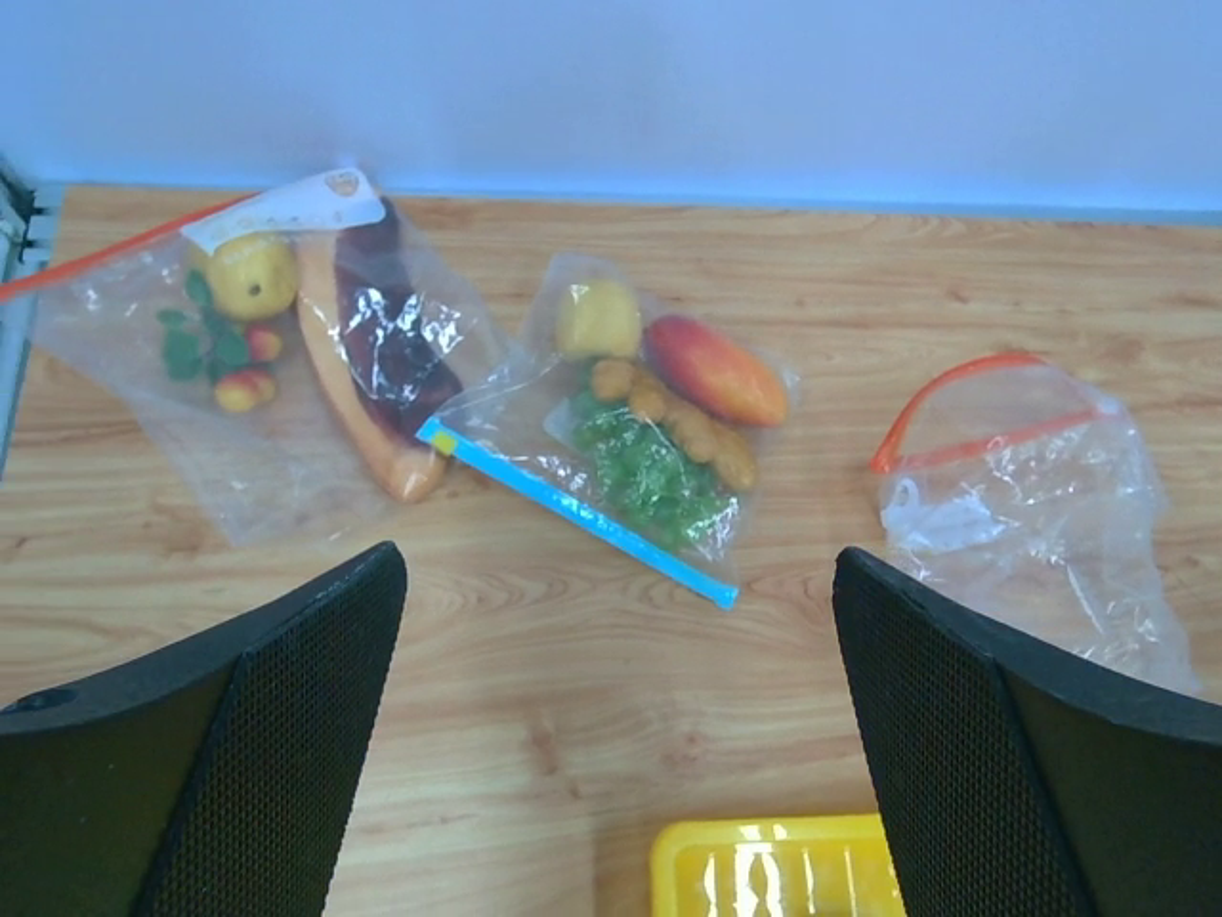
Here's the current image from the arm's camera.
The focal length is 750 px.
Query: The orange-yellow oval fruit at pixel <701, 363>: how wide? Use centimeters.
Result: Approximately 4.9 cm.
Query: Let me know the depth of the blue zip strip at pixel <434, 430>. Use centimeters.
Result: Approximately 46.3 cm.
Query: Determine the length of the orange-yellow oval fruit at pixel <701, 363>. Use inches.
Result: Approximately 4.5 in.
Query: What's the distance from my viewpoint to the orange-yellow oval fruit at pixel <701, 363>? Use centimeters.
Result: Approximately 50.8 cm.
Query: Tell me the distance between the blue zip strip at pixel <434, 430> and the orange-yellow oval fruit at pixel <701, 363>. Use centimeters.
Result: Approximately 18.3 cm.
